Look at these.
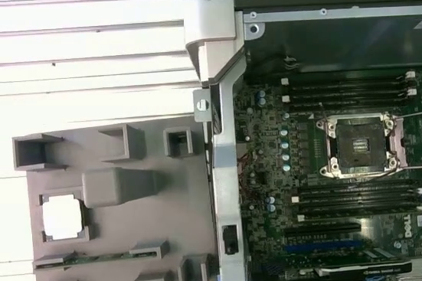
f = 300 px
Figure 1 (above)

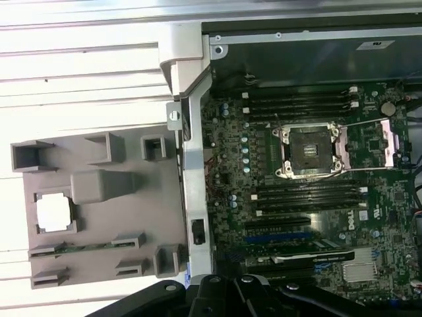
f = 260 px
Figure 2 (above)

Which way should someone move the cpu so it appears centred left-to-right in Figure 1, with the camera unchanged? right
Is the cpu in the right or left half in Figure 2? left
